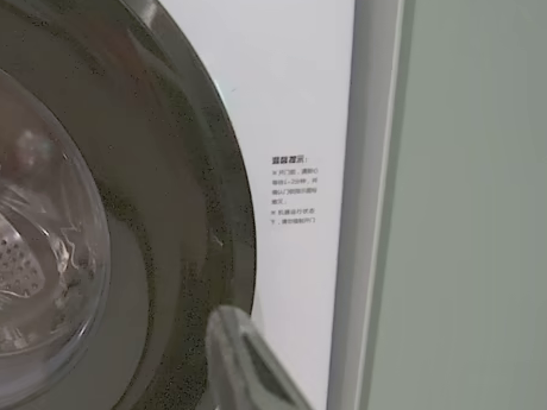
By how much does the camera's distance to point 540,93 exceed its distance to point 163,206? Measure in centimeters. Return JSON. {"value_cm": 6.1}
Tell me the distance from the viewpoint to point 261,61. Measure in centimeters. Return JSON. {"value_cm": 39.0}
What is the Euclidean distance between point 163,206 and point 415,377? Measure in centimeters. Return JSON. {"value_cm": 24.6}
Which is closer to where the photo was taken from, point 415,377 or point 67,364? Return JSON. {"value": "point 67,364"}
Depth estimate for point 46,405, please. Measure in centimeters. Return JSON. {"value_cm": 42.2}
